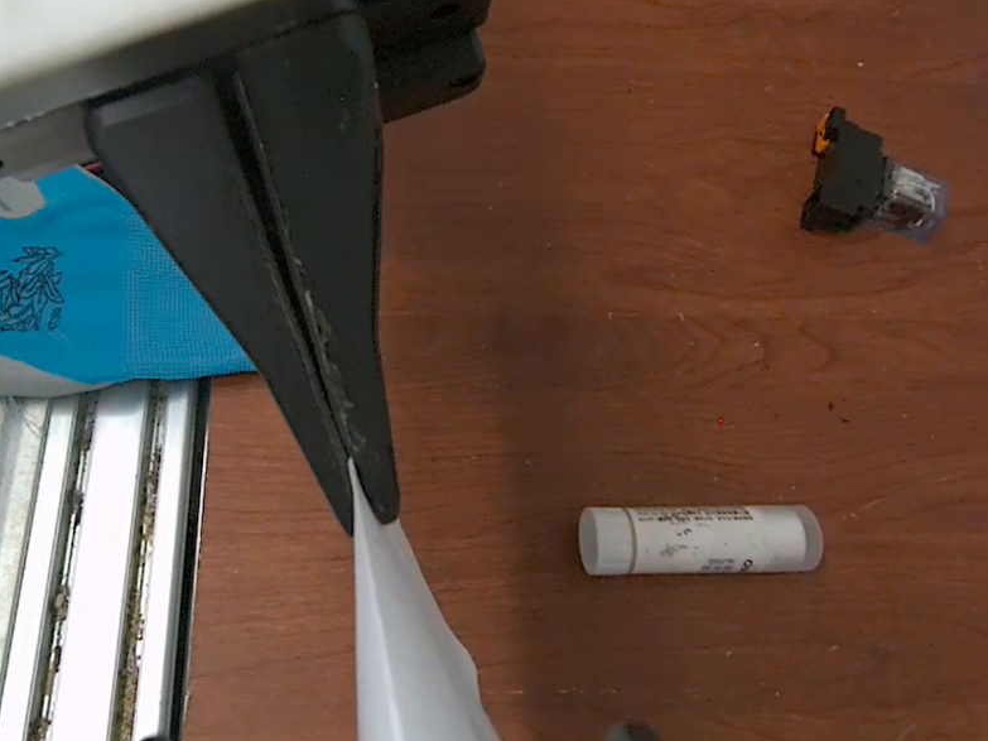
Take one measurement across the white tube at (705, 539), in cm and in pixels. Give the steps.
True size ≈ 10.4 cm
Edge pixels: (578, 541), (821, 539)
Size in the image = √((821 - 578)² + (541 - 539)²) = 243 px
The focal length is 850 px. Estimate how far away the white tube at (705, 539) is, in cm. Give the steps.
Distance from the camera = focal length × true size / size in the image = 850 × 10.4 / 243 = 36.4 cm
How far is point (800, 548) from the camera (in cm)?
35.3
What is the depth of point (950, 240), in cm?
47.2
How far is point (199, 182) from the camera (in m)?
0.132
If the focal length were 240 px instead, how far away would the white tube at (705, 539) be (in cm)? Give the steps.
Distance from the camera = focal length × true size / size in the image = 240 × 10.4 / 243 = 10.3 cm
